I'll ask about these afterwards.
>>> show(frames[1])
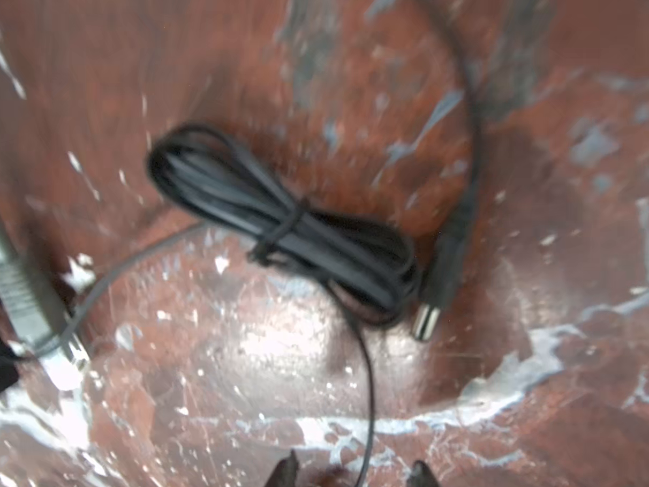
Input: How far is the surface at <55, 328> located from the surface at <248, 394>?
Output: around 6.2 centimeters
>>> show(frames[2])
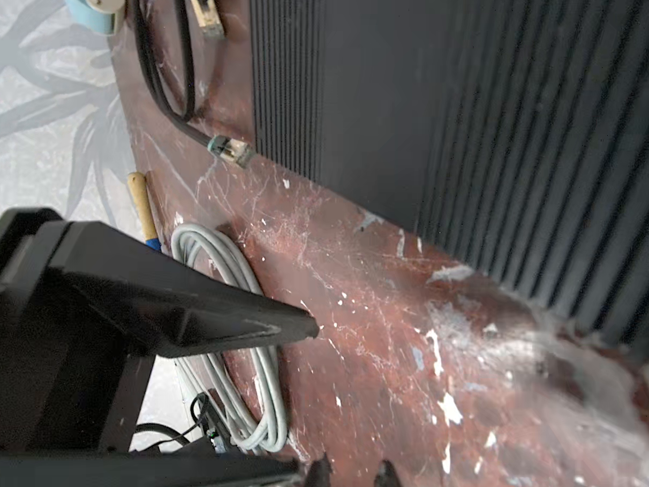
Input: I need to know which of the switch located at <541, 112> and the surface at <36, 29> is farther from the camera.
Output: the surface at <36, 29>
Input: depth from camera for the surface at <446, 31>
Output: around 7.2 centimeters
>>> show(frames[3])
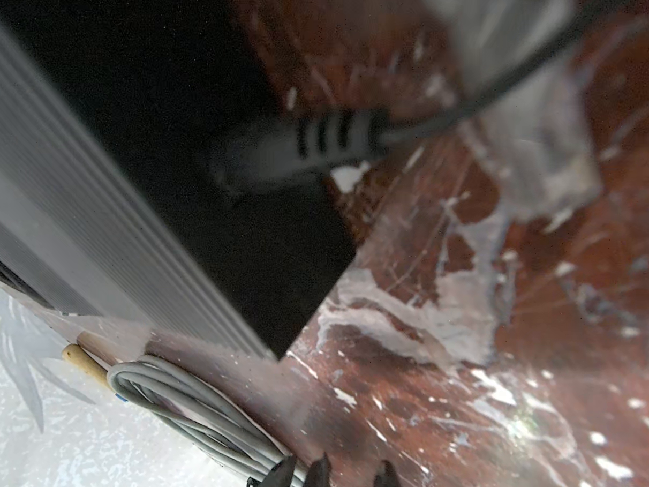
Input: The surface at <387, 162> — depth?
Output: around 5.9 centimeters
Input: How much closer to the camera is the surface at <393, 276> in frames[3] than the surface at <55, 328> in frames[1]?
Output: 4.2 centimeters
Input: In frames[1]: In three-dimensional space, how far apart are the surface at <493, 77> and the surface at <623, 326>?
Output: around 6.3 centimeters
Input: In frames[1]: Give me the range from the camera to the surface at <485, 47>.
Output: around 7.1 centimeters
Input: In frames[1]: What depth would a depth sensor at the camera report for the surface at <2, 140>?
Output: around 10.9 centimeters
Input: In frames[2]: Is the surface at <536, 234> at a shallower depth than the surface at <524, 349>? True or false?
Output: true
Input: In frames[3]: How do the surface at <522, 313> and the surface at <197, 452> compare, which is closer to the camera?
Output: the surface at <522, 313>
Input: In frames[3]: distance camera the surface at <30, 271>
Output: around 13.1 centimeters
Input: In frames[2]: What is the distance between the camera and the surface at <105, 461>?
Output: around 9.0 centimeters
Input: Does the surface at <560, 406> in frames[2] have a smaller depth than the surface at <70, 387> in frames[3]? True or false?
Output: true
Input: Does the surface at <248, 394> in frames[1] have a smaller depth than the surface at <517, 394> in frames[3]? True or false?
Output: false
